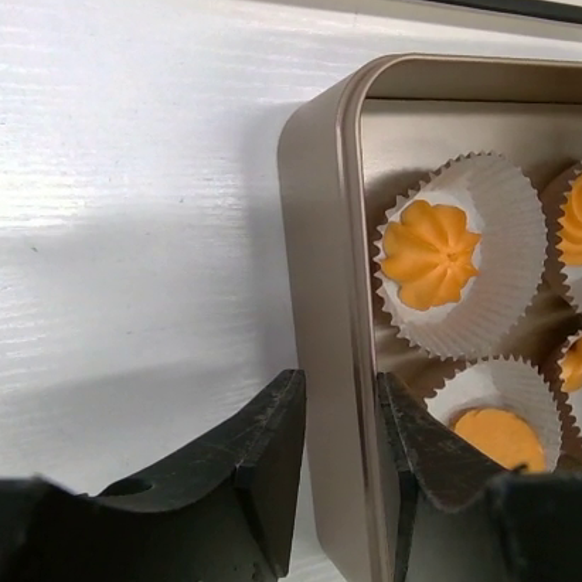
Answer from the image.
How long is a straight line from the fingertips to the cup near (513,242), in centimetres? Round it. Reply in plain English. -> 11 cm away.
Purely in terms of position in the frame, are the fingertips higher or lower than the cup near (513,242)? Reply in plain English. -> In the frame, the fingertips appear lower than the cup near (513,242).
